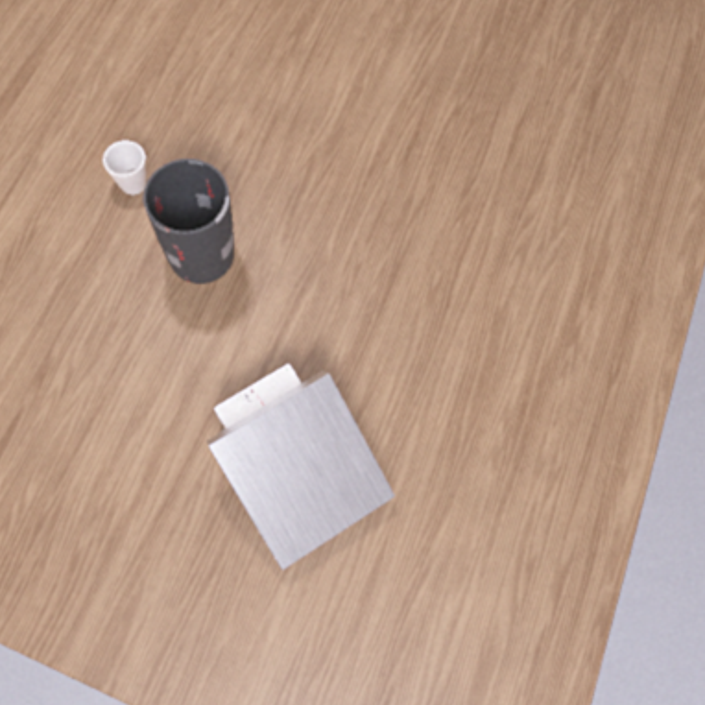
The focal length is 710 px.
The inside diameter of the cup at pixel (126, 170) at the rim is 1.7 inches.
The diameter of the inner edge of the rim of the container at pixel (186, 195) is 3.1 inches.
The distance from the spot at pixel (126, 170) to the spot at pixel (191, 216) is 4.3 inches.
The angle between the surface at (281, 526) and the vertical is 63°.
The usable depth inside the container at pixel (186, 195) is 4.9 inches.
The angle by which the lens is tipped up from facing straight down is 19°.
